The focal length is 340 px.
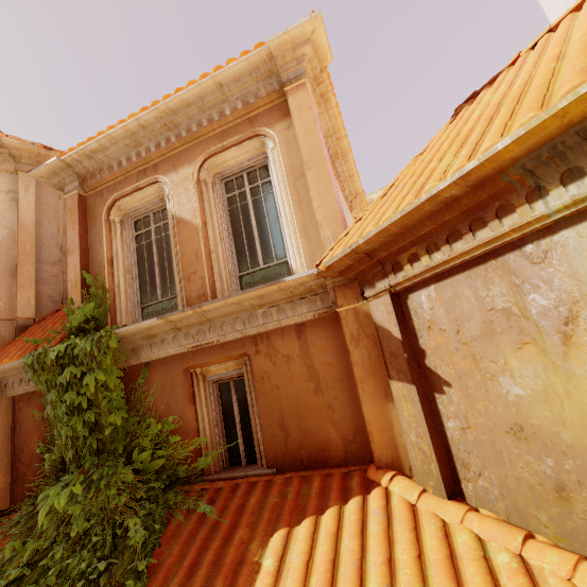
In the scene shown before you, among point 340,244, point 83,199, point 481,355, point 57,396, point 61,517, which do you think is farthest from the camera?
point 83,199

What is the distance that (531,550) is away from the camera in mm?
2846

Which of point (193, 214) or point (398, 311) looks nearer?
point (398, 311)

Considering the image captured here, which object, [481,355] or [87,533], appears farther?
[87,533]

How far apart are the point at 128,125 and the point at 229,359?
4.80 metres

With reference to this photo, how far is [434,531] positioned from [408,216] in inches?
119

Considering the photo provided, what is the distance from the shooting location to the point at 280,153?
18.8ft

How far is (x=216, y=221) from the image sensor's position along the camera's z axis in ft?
20.1

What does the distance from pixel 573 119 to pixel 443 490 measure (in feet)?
11.2

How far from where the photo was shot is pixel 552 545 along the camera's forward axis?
9.41ft

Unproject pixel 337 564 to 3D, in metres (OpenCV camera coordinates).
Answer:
(0.41, 2.60, 3.25)

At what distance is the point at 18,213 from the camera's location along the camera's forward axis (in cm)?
806

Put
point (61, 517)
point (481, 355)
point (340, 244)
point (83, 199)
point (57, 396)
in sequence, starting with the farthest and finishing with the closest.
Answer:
point (83, 199) > point (57, 396) > point (61, 517) > point (340, 244) > point (481, 355)

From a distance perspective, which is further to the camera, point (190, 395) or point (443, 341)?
point (190, 395)

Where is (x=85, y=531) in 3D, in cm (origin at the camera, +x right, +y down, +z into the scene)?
(-291, 332, 456)

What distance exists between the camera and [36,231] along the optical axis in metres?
8.28

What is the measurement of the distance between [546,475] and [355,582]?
74.1 inches

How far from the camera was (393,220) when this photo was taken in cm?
340

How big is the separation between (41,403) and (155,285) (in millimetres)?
3358

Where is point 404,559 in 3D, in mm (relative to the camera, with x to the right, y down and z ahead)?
(1001, 2406, 3086)

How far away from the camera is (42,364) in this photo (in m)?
5.76

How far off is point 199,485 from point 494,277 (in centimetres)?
480

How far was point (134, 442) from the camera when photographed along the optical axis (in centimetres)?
553
